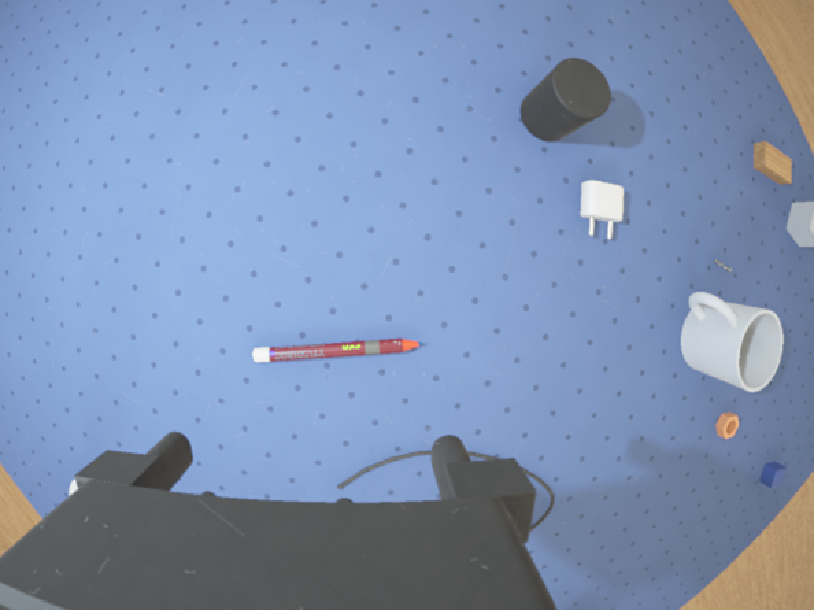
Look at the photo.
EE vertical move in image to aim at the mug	Up.
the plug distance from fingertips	30 centimeters.
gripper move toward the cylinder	16 centimeters to the right / 18 centimeters up / 13 centimeters forward.
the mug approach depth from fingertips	14 centimeters.
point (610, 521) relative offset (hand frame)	28 centimeters to the right / 20 centimeters down / 20 centimeters forward.
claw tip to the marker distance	19 centimeters.
